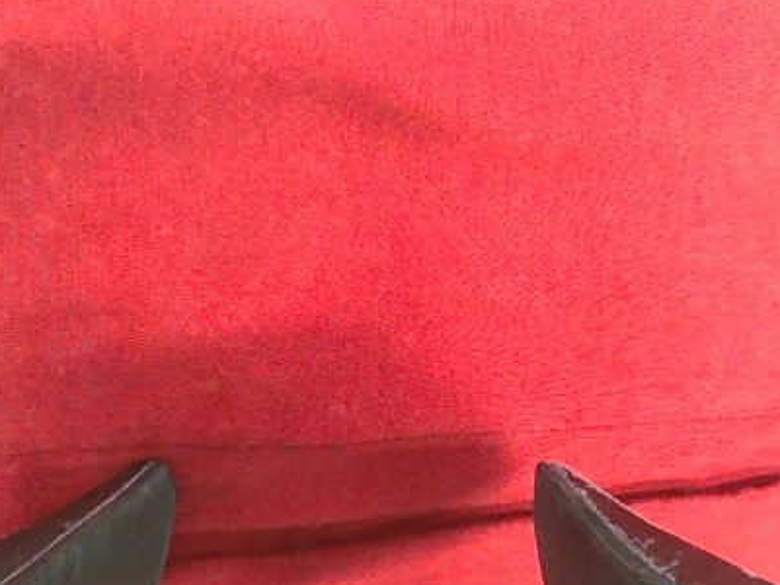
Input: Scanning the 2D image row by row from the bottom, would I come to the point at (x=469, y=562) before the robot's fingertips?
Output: yes
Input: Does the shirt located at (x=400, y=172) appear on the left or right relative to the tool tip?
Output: right
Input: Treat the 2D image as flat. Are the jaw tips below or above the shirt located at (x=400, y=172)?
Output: below
